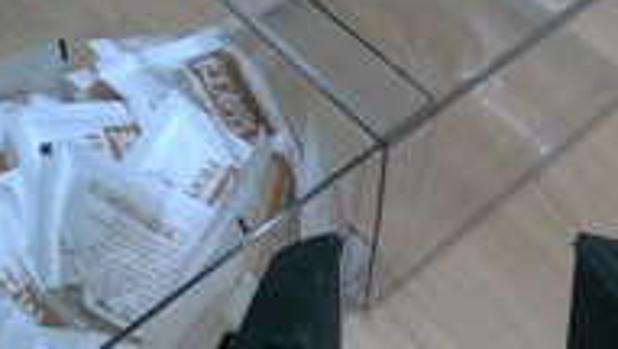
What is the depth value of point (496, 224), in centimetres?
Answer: In this image, the depth of point (496, 224) is roughly 29.9 centimetres.
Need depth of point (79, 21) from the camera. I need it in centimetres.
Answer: Along the camera's viewing axis, point (79, 21) is 29.7 centimetres out.
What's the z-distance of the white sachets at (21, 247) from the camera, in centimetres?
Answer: Looking through the camera, the white sachets at (21, 247) is about 21.3 centimetres away.
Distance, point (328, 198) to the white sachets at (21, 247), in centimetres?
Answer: The segment joining point (328, 198) and the white sachets at (21, 247) has a length of 9.1 centimetres.
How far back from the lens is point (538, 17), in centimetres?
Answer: The estimated depth of point (538, 17) from the camera is 36.8 centimetres.
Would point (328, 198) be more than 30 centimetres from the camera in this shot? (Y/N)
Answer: N
